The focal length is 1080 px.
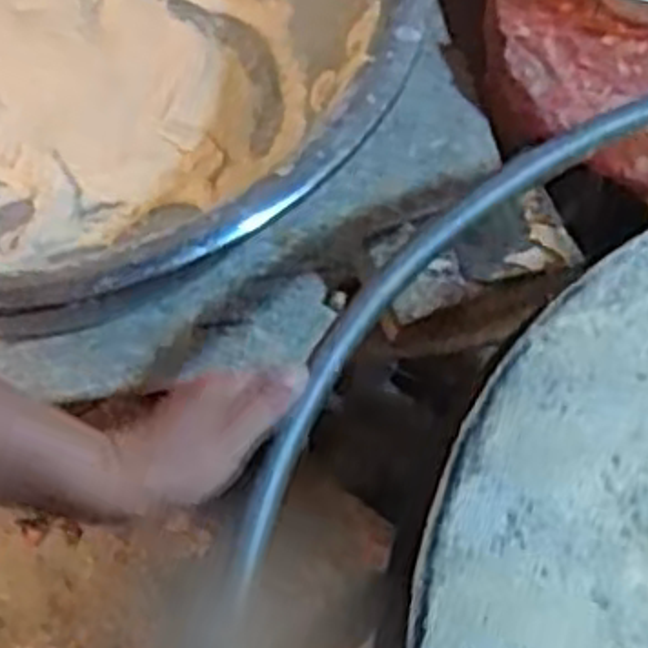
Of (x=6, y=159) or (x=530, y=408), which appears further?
(x=6, y=159)

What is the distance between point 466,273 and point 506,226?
0.194 feet

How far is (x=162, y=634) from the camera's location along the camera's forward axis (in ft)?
4.339

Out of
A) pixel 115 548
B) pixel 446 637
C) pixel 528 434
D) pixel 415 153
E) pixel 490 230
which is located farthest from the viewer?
pixel 115 548

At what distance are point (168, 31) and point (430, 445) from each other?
2.234 ft

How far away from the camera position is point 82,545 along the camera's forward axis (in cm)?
137.1

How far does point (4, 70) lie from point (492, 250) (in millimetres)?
448

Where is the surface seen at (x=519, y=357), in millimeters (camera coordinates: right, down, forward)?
(99, 17, 572)

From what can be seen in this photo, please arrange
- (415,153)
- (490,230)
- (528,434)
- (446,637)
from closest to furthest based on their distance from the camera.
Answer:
(446,637) < (528,434) < (490,230) < (415,153)

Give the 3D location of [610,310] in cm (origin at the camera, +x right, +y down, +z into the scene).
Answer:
(14.7, -0.7, 58.9)

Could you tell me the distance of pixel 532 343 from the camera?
58.0 centimetres

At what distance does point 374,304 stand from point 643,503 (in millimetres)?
174

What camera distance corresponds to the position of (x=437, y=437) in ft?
4.655

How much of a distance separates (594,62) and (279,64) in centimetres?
25.6

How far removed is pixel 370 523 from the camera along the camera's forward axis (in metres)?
1.248

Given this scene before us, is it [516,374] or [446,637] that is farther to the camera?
[516,374]

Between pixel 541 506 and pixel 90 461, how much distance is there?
215 mm

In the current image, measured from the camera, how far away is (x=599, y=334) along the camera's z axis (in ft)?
1.911

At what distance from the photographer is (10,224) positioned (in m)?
0.859

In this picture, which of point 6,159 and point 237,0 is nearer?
point 6,159

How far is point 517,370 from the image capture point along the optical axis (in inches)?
22.40

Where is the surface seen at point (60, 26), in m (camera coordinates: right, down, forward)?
(-0.239, -0.270, 0.967)

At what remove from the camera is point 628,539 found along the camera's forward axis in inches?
20.66
